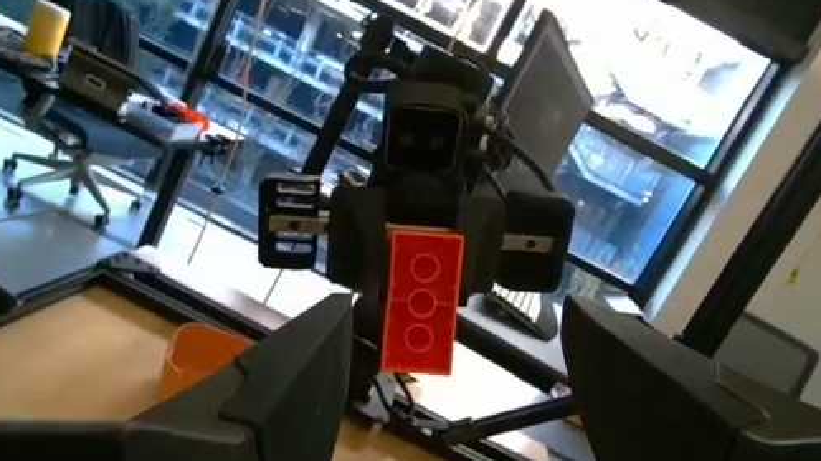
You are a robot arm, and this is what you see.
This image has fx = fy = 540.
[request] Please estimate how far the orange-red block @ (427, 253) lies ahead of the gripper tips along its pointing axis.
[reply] About 12.7 centimeters along the axis.
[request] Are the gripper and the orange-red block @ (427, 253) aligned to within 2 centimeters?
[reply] no
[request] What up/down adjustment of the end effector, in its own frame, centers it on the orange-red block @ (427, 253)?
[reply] The gripper should go 3.8 centimeters down.
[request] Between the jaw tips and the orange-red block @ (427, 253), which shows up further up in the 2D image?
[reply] The orange-red block @ (427, 253) is further up in the 2D image.
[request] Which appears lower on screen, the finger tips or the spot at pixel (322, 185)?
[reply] The finger tips are lower in the 2D image.
